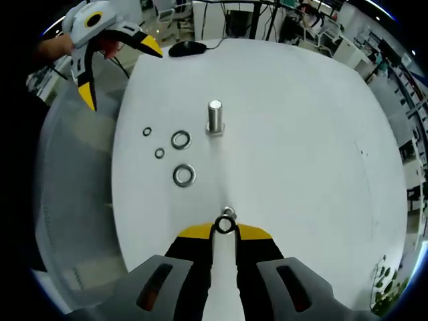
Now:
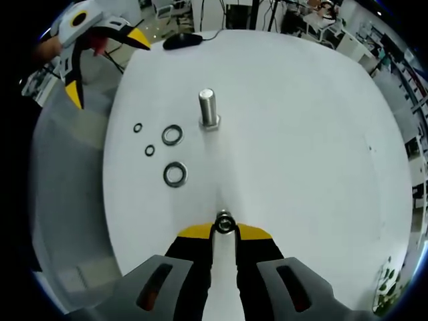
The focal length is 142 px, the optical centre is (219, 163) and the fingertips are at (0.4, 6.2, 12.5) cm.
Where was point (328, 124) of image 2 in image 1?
[323, 130]
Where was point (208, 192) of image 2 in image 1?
[213, 193]
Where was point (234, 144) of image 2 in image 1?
[236, 149]
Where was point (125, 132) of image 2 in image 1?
[134, 135]
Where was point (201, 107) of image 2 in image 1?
[209, 116]
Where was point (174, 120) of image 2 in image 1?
[182, 125]
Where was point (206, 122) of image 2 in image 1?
[213, 129]
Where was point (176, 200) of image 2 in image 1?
[184, 200]
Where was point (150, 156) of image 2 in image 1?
[159, 159]
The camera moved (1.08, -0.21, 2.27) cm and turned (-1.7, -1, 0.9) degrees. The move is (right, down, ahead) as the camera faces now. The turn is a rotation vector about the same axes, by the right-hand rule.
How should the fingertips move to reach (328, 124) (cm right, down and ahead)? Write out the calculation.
Same point in image 1: (323, 130)
Lens distortion: too large to triangulate
Depth by eye ≈ 21.1 cm
Right of the camera ≈ 21.6 cm
Down from the camera ≈ -7.8 cm
From the fingertips = (right, down, depth) − fingertips = (21.6, -7.8, 21.1) − (0.4, 6.2, 12.5) = (21.2, -14.0, 8.6) cm
Would closing now pinch that exact spot? no
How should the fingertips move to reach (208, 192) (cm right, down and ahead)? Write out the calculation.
Same point in image 1: (213, 193)
Lens distortion: small
Corrected for the turn = (213, 193) rotated by (1.7, 1, -0.9) degrees = (216, 189)
Parallax in x = 216 − 208 = 8 px, too small to triangulate
Depth by eye ≈ 18.3 cm
Right of the camera ≈ -1.4 cm
Down from the camera ≈ 3.9 cm
From the fingertips = (right, down, depth) − fingertips = (-1.4, 3.9, 18.3) − (0.4, 6.2, 12.5) = (-1.8, -2.3, 5.8) cm
Would closing now pinch that exact spot? no
